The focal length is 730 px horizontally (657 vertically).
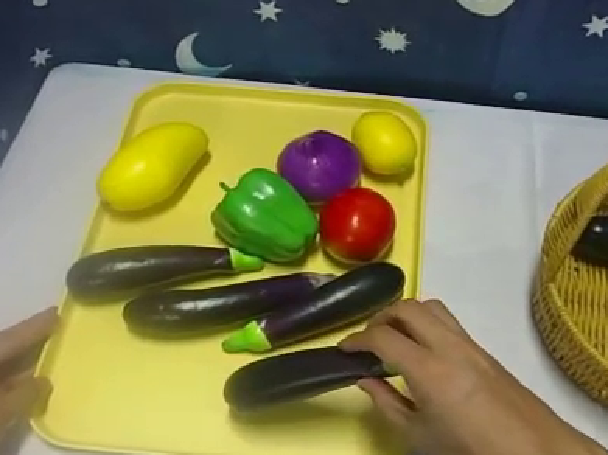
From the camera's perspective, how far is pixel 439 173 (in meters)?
0.72

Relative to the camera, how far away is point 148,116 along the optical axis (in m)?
0.76

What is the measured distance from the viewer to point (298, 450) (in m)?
0.55

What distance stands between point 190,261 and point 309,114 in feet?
0.74

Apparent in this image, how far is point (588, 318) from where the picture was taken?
62.4cm

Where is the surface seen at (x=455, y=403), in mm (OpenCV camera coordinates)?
(85, 110, 400)

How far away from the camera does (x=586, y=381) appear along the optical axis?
571mm

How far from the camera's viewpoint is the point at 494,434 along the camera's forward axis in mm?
393

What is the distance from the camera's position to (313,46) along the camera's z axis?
79.4 centimetres

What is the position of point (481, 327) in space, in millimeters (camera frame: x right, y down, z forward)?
(152, 95, 615)

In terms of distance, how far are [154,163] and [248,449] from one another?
30.0 centimetres

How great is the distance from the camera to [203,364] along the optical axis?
1.917 feet

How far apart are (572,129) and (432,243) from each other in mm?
230

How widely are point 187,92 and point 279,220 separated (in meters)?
0.23

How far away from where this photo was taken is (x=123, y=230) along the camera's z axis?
0.69m

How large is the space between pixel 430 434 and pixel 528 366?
0.711 ft

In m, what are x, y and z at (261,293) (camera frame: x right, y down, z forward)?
(-0.035, 0.062, 0.606)
